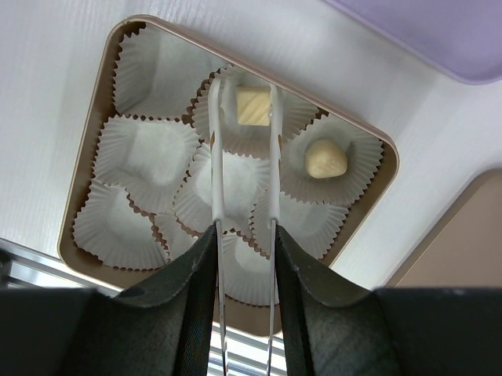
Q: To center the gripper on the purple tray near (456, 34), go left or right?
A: right
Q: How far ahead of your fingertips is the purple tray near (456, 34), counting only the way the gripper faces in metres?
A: 0.13
